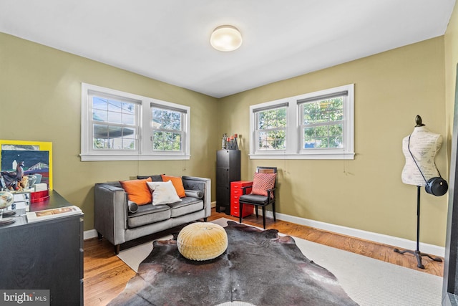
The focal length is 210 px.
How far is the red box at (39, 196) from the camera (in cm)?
189.6
